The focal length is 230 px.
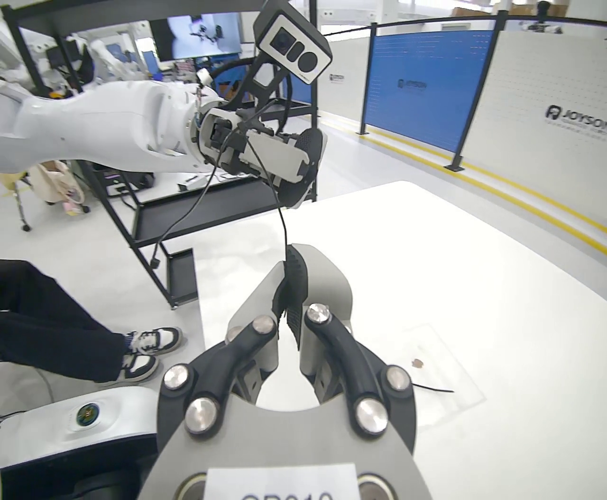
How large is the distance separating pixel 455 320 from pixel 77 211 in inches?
86.17

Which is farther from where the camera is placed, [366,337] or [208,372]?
[366,337]

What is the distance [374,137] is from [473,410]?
77.71 inches

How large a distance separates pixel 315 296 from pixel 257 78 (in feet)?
0.80

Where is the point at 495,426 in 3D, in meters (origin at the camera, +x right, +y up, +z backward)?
(0.206, -0.198, -0.219)

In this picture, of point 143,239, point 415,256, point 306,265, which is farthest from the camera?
point 143,239

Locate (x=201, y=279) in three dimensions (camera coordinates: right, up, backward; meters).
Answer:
(-0.157, -0.068, -0.380)

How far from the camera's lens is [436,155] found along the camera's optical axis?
4.764 ft

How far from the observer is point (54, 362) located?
57.4cm

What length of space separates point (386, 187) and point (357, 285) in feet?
1.11

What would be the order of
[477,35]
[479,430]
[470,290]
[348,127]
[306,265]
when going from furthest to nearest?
[348,127]
[477,35]
[470,290]
[479,430]
[306,265]

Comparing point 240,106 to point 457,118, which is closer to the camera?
point 240,106

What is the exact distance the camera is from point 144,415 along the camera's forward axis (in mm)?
424

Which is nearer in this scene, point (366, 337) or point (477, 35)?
point (366, 337)

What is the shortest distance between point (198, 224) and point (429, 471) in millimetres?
857

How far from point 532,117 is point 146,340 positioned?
1.75m

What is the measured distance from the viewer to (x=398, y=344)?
0.29 metres

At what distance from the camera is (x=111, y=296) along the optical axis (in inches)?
41.84

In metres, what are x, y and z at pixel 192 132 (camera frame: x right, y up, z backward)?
(-0.114, 0.114, -0.253)

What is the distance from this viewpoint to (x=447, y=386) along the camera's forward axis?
0.829 ft

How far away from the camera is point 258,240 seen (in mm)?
455

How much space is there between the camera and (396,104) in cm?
151.9

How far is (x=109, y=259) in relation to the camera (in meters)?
1.25
